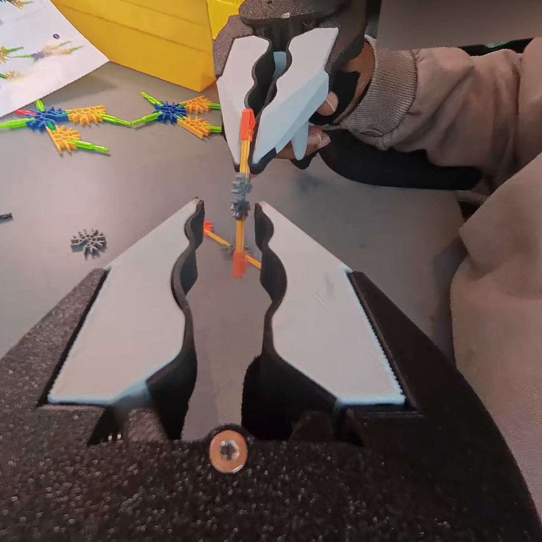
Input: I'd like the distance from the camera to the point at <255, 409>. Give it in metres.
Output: 0.189 m
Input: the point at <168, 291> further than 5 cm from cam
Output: yes
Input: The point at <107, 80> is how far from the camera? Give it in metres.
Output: 0.359 m
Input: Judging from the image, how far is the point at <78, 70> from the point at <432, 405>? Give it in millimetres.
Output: 426 mm
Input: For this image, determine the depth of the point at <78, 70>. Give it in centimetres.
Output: 32.2 cm
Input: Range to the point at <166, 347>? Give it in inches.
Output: 2.9 in
